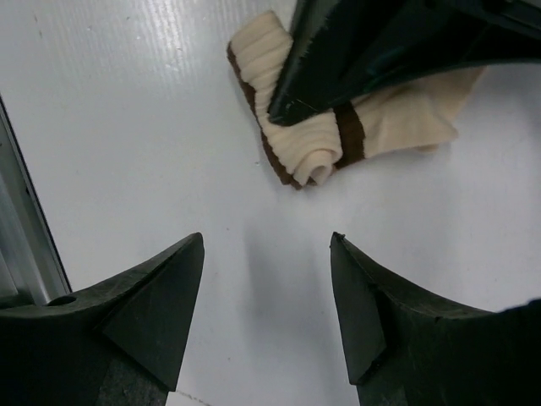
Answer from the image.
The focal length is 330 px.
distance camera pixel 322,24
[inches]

5 in

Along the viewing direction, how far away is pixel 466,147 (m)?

0.19 m

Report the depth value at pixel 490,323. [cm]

4 cm

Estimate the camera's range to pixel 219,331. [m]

0.22 m

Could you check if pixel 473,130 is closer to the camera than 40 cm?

yes

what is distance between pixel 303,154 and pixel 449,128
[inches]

3 in

